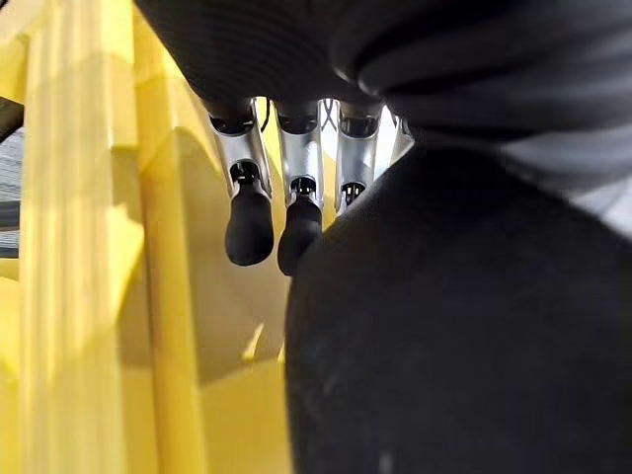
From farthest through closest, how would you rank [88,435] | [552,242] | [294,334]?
[88,435] → [294,334] → [552,242]

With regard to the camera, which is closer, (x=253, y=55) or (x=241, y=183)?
(x=253, y=55)

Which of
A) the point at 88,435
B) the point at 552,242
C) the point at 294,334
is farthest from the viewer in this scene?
the point at 88,435

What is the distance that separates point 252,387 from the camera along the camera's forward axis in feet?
0.46

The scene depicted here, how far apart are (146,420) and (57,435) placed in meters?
0.04

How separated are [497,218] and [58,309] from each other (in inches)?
6.20

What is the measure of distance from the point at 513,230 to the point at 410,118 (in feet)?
0.09

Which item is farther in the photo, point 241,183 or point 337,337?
point 241,183

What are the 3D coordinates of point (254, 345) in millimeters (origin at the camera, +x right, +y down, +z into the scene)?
(-33, 43, 147)

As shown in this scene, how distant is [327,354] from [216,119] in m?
0.09

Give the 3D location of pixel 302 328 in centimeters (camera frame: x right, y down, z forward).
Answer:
(-0.5, 1.7, 7.0)

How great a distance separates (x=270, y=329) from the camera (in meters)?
0.16

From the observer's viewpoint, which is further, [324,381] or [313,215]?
[313,215]

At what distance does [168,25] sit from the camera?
0.06 metres

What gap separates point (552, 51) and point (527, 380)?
0.04m

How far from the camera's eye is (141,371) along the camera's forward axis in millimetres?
119

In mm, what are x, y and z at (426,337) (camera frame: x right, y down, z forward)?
(17, 14, 51)

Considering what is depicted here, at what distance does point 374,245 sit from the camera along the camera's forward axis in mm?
64

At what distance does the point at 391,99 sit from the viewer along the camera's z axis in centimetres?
6.1

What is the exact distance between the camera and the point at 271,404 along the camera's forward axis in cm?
14.5

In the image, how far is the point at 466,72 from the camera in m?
0.05

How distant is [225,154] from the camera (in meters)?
0.12

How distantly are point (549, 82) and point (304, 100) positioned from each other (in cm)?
5.5
